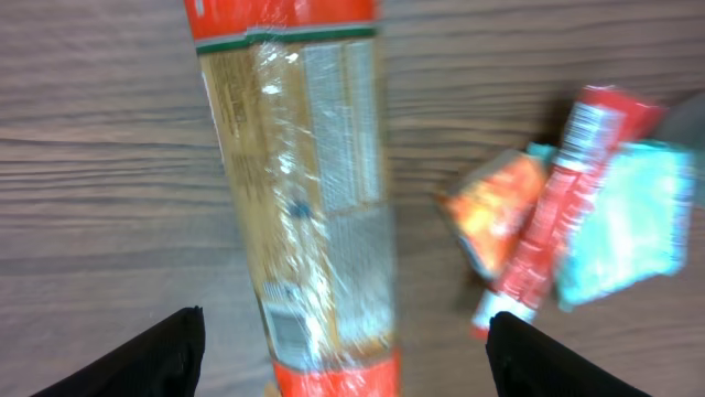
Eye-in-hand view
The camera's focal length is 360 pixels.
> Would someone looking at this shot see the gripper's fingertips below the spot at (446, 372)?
No.
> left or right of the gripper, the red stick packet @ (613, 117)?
It's right for the red stick packet @ (613, 117).
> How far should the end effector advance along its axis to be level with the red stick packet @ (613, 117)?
107 mm from the fingertips.
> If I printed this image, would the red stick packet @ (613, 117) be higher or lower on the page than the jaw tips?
In the image, the red stick packet @ (613, 117) appears higher than the jaw tips.
